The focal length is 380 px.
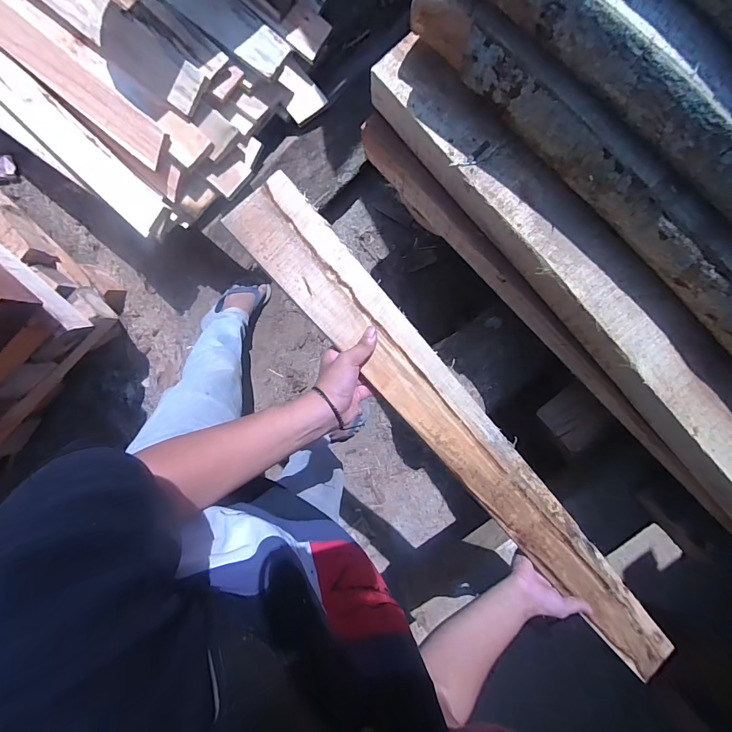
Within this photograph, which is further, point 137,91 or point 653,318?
point 137,91

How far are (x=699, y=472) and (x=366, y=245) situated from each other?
3.346 ft

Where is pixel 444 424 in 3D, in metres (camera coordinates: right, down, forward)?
(0.108, 0.080, 0.527)

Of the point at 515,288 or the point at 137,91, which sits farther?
the point at 137,91

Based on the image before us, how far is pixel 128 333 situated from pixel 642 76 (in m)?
1.370

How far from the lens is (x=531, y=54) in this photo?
48.9 centimetres

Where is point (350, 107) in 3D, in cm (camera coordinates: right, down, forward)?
(-4.2, -68.6, 101.7)

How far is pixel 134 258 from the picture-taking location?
1.227 meters

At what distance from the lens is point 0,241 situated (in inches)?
35.96

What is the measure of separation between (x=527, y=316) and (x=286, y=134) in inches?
30.79

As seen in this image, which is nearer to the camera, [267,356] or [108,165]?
[108,165]

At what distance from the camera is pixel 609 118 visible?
47.9 centimetres

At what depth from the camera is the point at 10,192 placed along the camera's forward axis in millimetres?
1157

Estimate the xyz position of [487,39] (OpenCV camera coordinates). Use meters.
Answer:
(0.156, -0.418, 0.490)

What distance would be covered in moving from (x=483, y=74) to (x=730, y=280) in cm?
41.4

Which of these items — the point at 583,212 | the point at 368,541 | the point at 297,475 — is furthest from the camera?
the point at 368,541

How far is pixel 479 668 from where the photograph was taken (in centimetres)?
49.7

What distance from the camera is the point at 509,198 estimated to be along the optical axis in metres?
0.581

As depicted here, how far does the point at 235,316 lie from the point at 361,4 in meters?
0.913

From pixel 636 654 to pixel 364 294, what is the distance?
85.2cm

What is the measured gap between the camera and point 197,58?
84.6 centimetres

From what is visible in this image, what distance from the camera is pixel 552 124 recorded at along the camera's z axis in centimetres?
50.3

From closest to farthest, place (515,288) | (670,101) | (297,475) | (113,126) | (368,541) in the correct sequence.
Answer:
(670,101) < (515,288) < (297,475) < (113,126) < (368,541)
